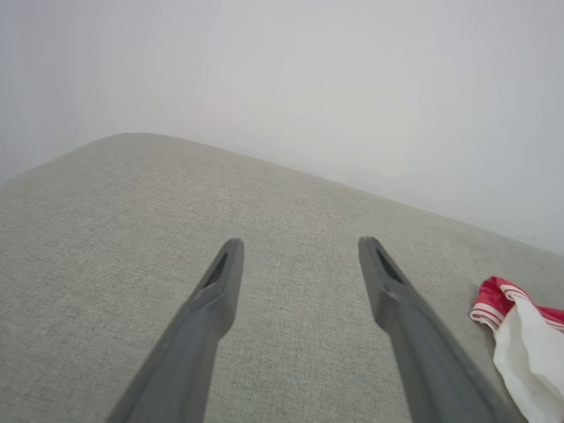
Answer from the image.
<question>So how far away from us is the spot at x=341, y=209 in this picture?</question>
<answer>roughly 39.2 centimeters</answer>
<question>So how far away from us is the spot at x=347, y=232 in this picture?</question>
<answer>roughly 34.3 centimeters</answer>
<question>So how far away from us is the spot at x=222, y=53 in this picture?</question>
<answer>roughly 55.6 centimeters</answer>
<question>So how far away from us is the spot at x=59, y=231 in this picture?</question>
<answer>roughly 26.7 centimeters</answer>
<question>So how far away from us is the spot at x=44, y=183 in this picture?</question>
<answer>roughly 33.0 centimeters</answer>
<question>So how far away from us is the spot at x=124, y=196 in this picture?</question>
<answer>roughly 32.5 centimeters</answer>
